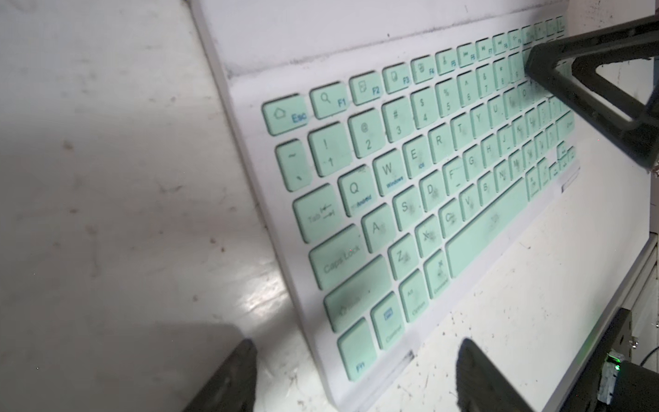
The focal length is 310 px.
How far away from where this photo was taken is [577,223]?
25.3cm

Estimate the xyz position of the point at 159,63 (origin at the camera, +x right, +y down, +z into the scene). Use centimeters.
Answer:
(-4.2, -3.3, 7.9)

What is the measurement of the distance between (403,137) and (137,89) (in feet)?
0.287

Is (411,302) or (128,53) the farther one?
(411,302)

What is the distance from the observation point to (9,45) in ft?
0.214

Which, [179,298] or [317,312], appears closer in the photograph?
[179,298]

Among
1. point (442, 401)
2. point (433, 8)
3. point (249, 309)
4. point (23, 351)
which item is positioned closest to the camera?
point (23, 351)

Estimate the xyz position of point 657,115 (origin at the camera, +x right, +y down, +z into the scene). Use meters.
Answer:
(0.142, -0.036, 0.121)

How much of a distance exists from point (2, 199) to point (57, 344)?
0.032 meters

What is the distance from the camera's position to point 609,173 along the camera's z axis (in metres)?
0.289

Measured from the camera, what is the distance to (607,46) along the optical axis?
13.8cm

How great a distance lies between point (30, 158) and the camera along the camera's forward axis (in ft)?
0.227

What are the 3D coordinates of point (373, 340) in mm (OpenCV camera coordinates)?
(18, 48, 124)

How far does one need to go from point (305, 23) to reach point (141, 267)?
0.081 metres

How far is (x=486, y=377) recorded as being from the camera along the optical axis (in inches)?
3.06

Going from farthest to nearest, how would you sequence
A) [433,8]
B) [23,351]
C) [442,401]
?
[442,401], [433,8], [23,351]

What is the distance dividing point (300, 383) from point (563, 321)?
25.3 cm

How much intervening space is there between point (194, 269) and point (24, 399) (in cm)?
3.9

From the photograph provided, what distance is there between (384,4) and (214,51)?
68 mm

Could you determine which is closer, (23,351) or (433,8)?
(23,351)

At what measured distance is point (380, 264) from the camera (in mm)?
121

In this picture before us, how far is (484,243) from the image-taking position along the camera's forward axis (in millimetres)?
160

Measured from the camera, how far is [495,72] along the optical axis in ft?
0.499
